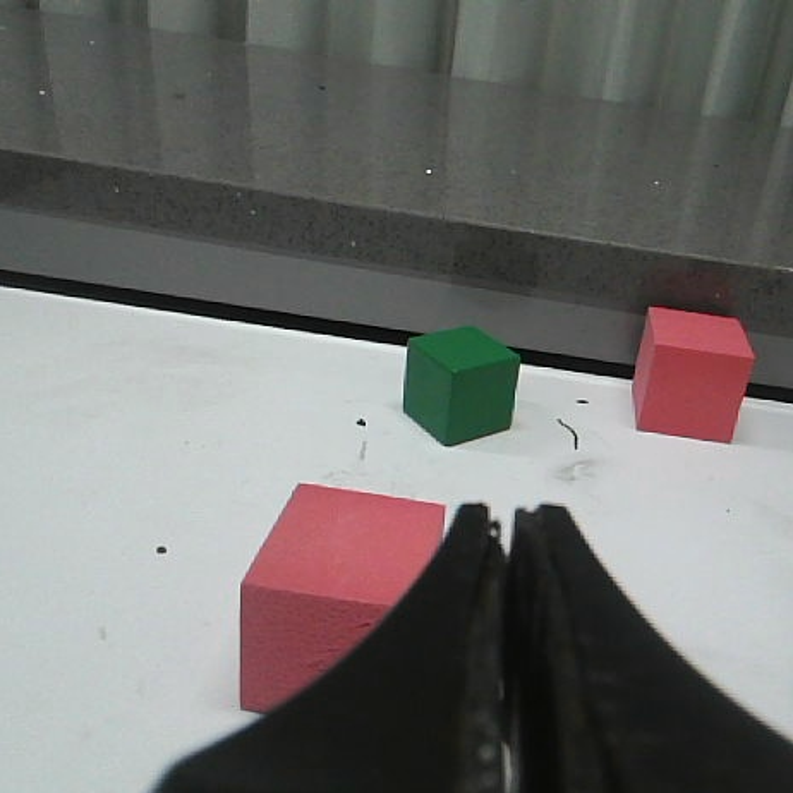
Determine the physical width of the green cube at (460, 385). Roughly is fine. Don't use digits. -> seven centimetres
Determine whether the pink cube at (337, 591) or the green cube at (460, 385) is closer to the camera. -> the pink cube
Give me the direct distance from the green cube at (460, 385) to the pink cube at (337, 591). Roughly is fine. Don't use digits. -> twenty centimetres
